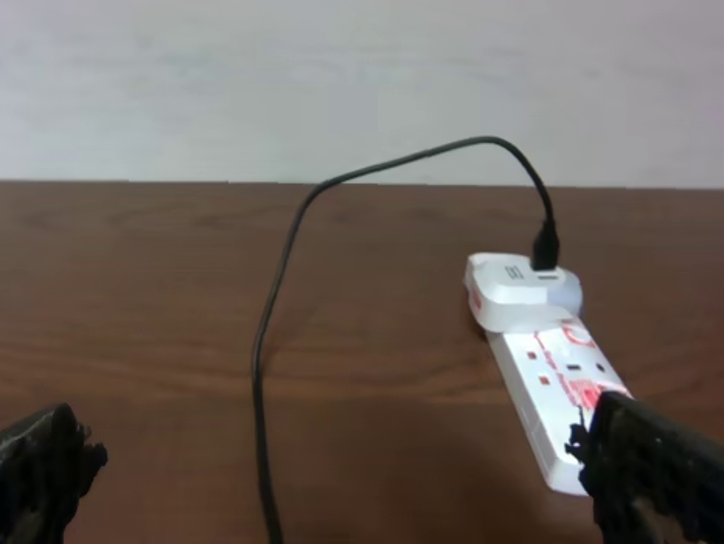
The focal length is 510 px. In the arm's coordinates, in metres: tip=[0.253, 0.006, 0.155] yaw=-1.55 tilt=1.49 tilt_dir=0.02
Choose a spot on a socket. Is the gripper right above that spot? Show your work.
Socket: pixel (556, 378)
Spot straight below the gripper: below the image
Offset right in the image ≈ 0.134 m
Offset up in the image ≈ 0.160 m
Image right, in the arm's axes = (cos(yaw), sin(yaw)) = (cos(-1.55), sin(-1.55)) = (0.021, -1.000)
Image up, in the arm's axes = (-sin(yaw), cos(yaw)) = (1.000, 0.021)
Move = offset right × image right + offset up × image up = 0.134 × (0.021, -1.000) + 0.160 × (1.000, 0.021) = (0.163, -0.131) m
Goal = tip + move = (0.253, 0.006) + (0.163, -0.131) = (0.416, -0.125) m
Distance to move = √(0.163² + (-0.131)²) = 0.209 m
Lined up (within 0.02 m)? 0.209 ≥ 0.02, so no
